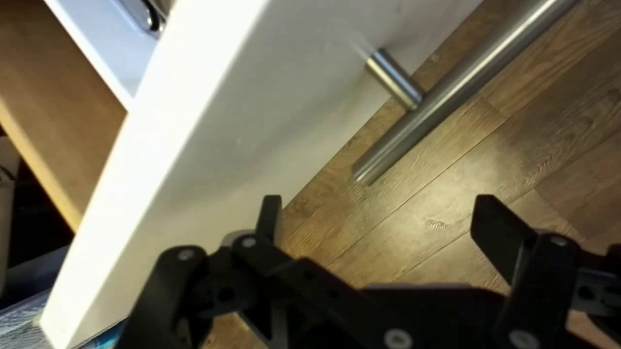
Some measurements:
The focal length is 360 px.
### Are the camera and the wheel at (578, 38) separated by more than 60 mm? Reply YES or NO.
The camera can't see the wheel from here.

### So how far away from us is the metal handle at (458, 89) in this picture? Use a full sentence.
The metal handle at (458, 89) lies at roughly 128 mm from the camera.

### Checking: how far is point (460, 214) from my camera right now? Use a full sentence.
Point (460, 214) lies at roughly 1005 mm from the camera.

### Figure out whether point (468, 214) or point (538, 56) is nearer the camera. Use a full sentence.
In the depth comparison of point (538, 56) and point (468, 214), the closer one is point (538, 56).

